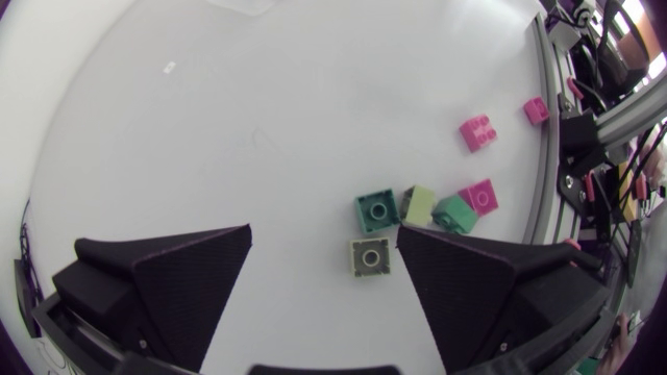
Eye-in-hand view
> The point at [254, 58] and the green brick located at [454, 215]: which one is nearer to the camera?
A. the green brick located at [454, 215] B. the point at [254, 58]
A. the green brick located at [454, 215]
> does the camera sit more than 10 centimeters from the point at [492, 149]
A. Yes B. No
A. Yes
> Which is more close to camera, the point at [467, 149] or the yellow-green brick located at [418, 204]?
A. the point at [467, 149] B. the yellow-green brick located at [418, 204]
B. the yellow-green brick located at [418, 204]
> what depth is the teal brick located at [376, 211] at
A. 63.9 centimeters B. 19.0 centimeters C. 34.8 centimeters
B. 19.0 centimeters
> what is distance of the olive brick located at [371, 256] to the camera
A. 9.8 centimeters B. 17.9 centimeters
B. 17.9 centimeters
> How far away from the viewer does the point at [173, 139] sit?
A. 34.8 centimeters B. 23.0 centimeters
B. 23.0 centimeters
> Give the depth of the point at [353, 194] relative to the camera.
A. 13.6 centimeters B. 21.0 centimeters
B. 21.0 centimeters
> What distance is the point at [371, 255] from the camera at?
A. 11.3 centimeters B. 17.9 centimeters
B. 17.9 centimeters
